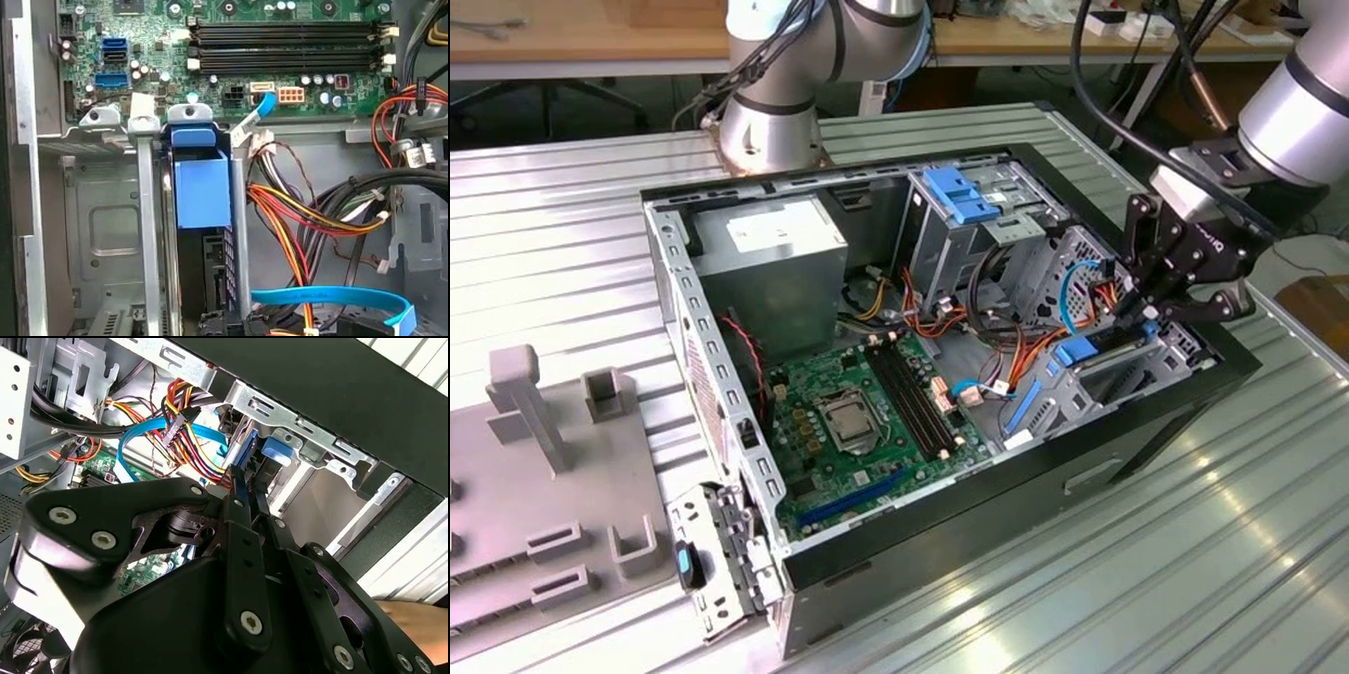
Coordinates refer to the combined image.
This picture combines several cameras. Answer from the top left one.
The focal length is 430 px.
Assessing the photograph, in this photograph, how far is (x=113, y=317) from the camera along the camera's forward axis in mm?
292

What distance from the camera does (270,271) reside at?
0.329 metres

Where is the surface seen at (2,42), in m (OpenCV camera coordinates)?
(-0.076, -0.043, 0.143)

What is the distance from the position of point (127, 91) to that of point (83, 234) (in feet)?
0.360

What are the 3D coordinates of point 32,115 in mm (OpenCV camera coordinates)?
(-68, -19, 150)

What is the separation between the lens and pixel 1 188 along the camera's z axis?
0.465 ft

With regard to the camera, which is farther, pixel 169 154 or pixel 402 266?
pixel 402 266

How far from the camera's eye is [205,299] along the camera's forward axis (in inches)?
6.79

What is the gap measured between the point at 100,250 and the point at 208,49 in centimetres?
16.7

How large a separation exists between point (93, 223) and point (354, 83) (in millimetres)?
223

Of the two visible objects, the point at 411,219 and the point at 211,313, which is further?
the point at 411,219

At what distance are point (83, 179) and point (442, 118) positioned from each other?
0.249 metres

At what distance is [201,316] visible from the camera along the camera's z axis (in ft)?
0.562

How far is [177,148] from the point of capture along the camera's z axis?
0.558 feet

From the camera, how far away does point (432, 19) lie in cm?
32.1

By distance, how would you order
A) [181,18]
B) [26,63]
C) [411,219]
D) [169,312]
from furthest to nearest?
[181,18]
[411,219]
[169,312]
[26,63]

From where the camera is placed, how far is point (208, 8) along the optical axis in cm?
31.3
